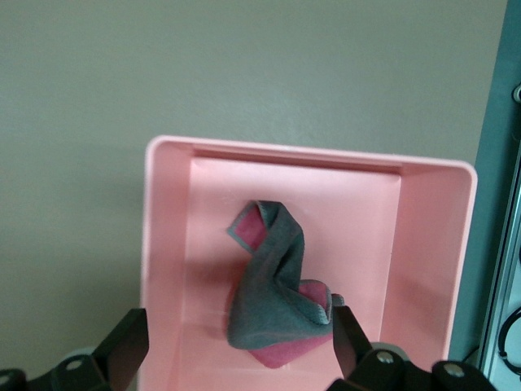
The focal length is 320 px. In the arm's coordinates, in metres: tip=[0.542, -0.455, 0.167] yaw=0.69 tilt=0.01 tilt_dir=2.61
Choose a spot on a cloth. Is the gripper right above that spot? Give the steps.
Cloth: pixel (272, 285)
Going straight down, the gripper lands at: (251, 237)
Error right in the image ≈ 0.020 m
Error up in the image ≈ -0.040 m
Image right, in the arm's axes = (cos(yaw), sin(yaw)) = (cos(0.69), sin(0.69)) = (0.771, 0.637)
Image up, in the arm's axes = (-sin(yaw), cos(yaw)) = (-0.637, 0.771)
Move = error right · image right + error up · image up = 0.020 · (0.771, 0.637) + (-0.040) · (-0.637, 0.771) = (0.041, -0.018) m
Target = tip + move = (0.542, -0.455) + (0.041, -0.018) = (0.583, -0.473) m
Length of the move = √(0.041² + (-0.018)²) = 0.045 m
Lined up (within 0.02 m)? 0.045 ≥ 0.02, so no
